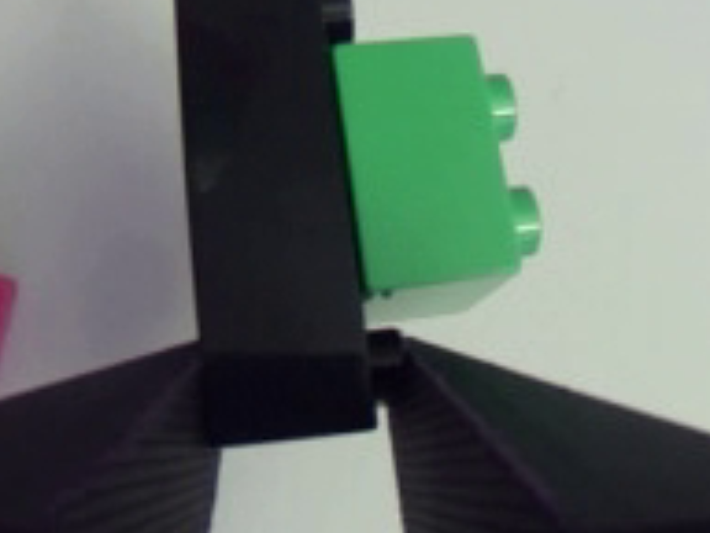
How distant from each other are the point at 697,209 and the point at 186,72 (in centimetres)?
16.3

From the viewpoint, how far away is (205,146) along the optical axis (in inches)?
4.54

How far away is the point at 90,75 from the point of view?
0.563 ft

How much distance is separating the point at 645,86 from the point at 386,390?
6.10 inches

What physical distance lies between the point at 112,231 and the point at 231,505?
0.058 m

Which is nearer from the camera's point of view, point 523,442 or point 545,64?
point 523,442

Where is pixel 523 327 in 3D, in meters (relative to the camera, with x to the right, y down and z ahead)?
(0.039, 0.015, 0.191)

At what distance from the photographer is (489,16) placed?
0.724 ft

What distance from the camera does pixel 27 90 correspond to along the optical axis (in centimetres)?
16.5

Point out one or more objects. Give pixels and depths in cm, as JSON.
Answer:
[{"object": "green brick", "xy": [434, 179], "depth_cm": 11.6}]

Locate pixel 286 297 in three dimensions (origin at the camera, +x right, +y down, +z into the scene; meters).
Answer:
(-0.009, 0.004, 0.112)

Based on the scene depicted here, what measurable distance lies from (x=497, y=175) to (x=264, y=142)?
0.033 metres

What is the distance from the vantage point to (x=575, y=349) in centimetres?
19.4

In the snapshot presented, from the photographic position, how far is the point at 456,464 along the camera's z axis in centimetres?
8.6

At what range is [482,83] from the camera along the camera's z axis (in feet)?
0.393

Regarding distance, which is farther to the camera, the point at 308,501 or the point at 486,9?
the point at 486,9

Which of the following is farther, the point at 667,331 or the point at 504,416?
the point at 667,331

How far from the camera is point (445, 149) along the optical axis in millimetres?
117
